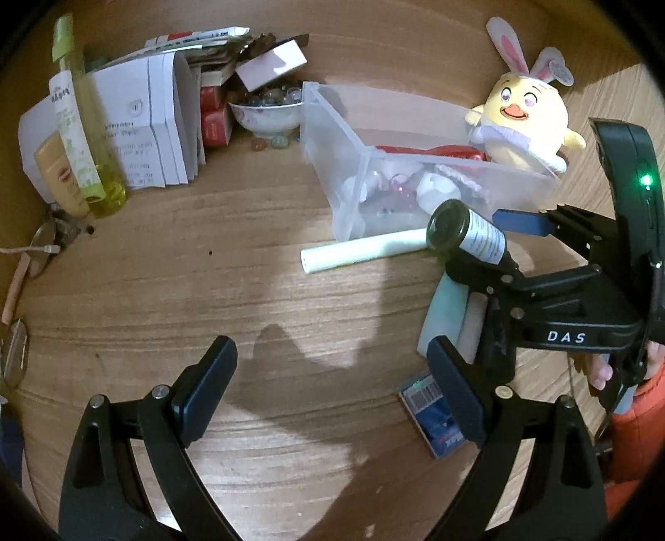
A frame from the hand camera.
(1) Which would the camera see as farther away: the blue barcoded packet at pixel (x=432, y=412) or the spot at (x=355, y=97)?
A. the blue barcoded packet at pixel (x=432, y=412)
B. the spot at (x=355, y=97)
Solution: B.
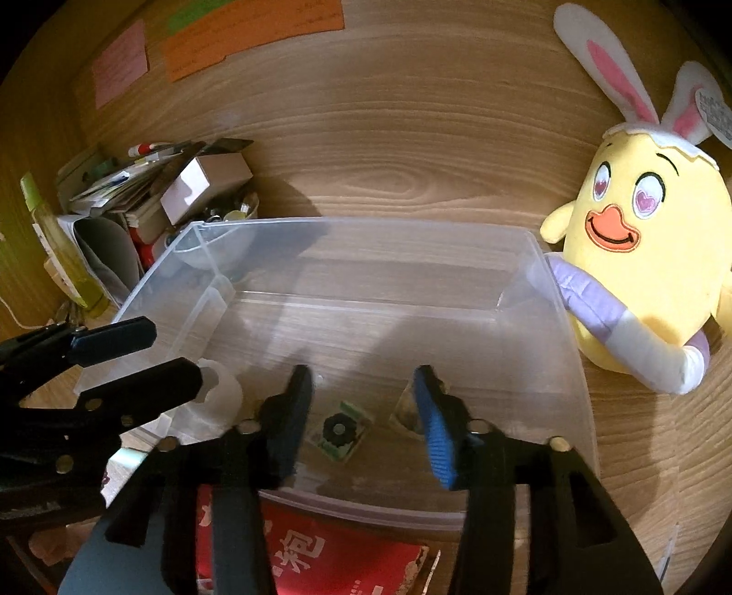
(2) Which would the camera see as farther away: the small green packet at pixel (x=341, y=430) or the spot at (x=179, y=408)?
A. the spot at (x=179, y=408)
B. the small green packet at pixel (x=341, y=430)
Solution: A.
